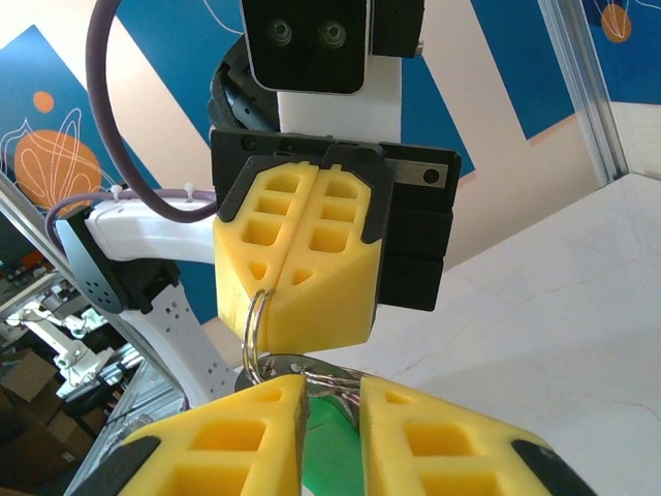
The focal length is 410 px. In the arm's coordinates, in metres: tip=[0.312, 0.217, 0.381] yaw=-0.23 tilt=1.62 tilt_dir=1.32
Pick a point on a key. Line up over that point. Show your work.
Key: pixel (331, 439)
Going straight down, the gripper lands at: (342, 404)
Offset right in the image ≈ -0.008 m
Offset up in the image ≈ 0.001 m
Image right, in the arm's axes = (cos(yaw), sin(yaw)) = (cos(-0.23), sin(-0.23)) = (0.974, -0.228)
Image up, in the arm's axes = (-sin(yaw), cos(yaw)) = (0.228, 0.974)
Move = offset right * image right + offset up * image up = -0.008 * (0.974, -0.228) + 0.001 * (0.228, 0.974) = (-0.008, 0.003) m
Goal = tip + move = (0.312, 0.217) + (-0.008, 0.003) = (0.304, 0.220) m
Distance to move = sqrt((-0.008)^2 + 0.003^2) = 0.009 m
Already lined up (within 0.02 m)? 0.009 < 0.02, so yes
